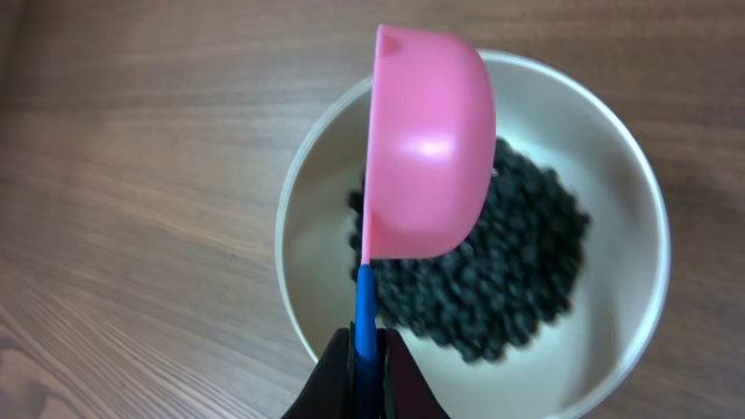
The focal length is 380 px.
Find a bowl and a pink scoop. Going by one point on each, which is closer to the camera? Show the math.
Bowl: at (554, 377), depth ≈ 16.0 cm
Pink scoop: at (433, 112), depth ≈ 9.4 cm
Depths: 9.4 < 16.0
Closer to the camera: pink scoop
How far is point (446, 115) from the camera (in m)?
0.094
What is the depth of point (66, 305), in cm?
45.0
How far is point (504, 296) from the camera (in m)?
0.197
